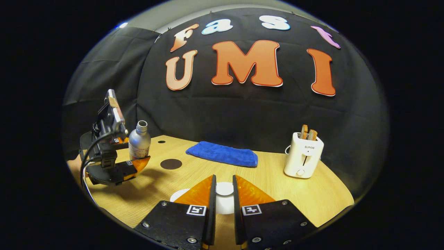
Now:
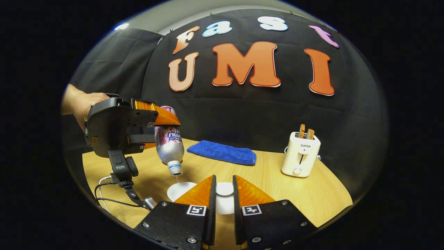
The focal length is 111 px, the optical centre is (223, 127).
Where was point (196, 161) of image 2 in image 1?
[197, 164]
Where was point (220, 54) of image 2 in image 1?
[220, 52]
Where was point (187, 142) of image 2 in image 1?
[185, 143]
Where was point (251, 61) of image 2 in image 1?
[253, 59]
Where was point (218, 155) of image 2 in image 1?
[218, 156]
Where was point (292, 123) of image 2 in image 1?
[293, 123]
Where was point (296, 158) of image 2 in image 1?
[300, 159]
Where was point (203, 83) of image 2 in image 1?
[202, 81]
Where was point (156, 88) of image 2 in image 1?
[153, 87]
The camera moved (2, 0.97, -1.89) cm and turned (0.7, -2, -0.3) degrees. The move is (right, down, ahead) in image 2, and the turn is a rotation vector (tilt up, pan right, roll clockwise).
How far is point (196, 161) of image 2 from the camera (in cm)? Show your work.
In image 1: (197, 164)
Lens distortion: too large to triangulate
Estimated depth ≈ 47.0 cm
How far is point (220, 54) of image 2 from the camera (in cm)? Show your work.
In image 1: (220, 52)
Lens distortion: too large to triangulate
Estimated depth ≈ 53.7 cm
